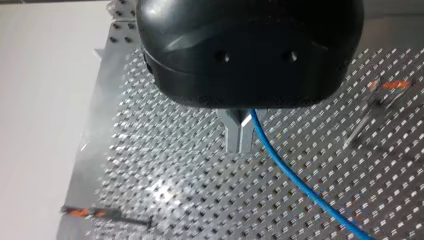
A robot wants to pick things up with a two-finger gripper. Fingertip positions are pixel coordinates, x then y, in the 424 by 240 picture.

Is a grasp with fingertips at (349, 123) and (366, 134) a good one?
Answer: Yes

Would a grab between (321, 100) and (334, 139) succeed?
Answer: No

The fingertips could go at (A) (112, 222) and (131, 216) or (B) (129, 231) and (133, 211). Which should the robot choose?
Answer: B

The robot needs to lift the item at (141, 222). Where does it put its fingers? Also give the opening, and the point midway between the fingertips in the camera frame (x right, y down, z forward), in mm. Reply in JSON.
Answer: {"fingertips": [[127, 232], [133, 210]], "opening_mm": 30, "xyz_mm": [-119, 135, 433]}

